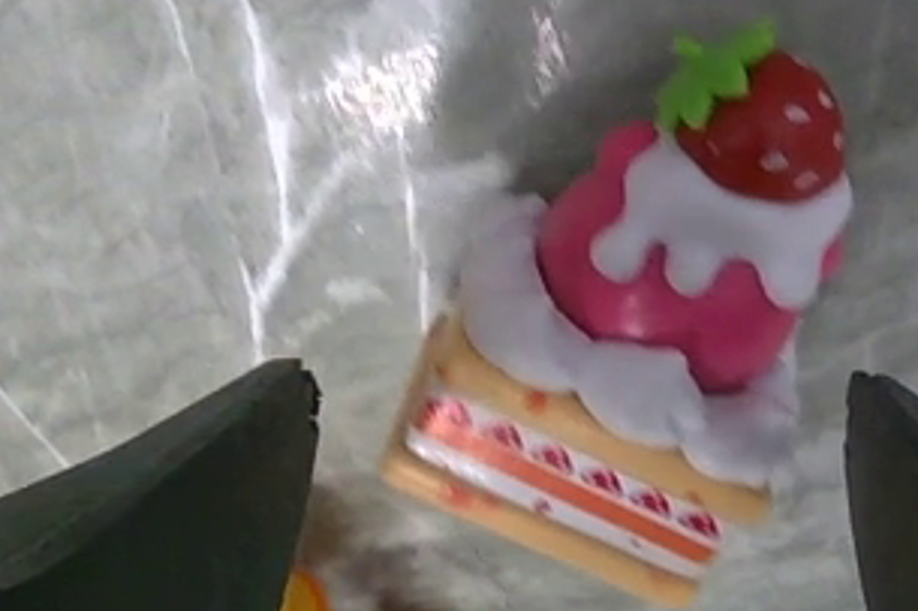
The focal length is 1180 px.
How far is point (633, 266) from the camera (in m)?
0.15
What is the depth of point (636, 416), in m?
0.15
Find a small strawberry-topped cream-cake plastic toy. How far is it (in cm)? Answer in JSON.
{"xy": [600, 410], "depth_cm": 14.9}
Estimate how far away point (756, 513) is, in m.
0.16
